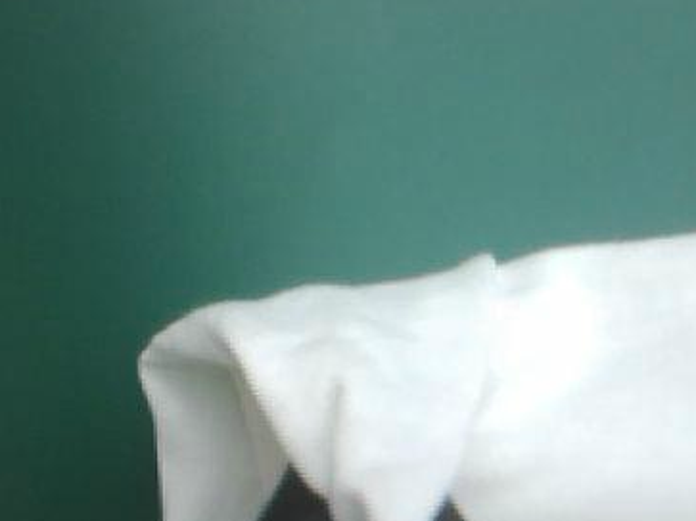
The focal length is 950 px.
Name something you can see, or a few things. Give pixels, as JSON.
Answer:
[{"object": "T-shirt", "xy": [673, 437]}]

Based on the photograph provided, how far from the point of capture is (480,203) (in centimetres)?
16.6

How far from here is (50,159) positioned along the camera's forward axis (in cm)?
17.4

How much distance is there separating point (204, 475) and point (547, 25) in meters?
0.10

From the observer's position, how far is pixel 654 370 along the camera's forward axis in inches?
5.90

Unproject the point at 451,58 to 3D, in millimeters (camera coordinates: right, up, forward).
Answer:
(19, 37, 175)

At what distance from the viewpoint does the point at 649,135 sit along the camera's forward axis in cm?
16.8

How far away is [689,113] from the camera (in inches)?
6.66

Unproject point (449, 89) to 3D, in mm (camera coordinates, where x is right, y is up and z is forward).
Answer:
(19, 31, 173)

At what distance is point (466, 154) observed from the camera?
0.17 metres

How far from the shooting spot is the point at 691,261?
159 mm

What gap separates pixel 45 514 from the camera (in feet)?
0.51

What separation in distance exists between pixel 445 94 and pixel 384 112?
12 millimetres

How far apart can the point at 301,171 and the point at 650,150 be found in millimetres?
62

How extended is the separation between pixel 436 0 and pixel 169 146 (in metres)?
0.06
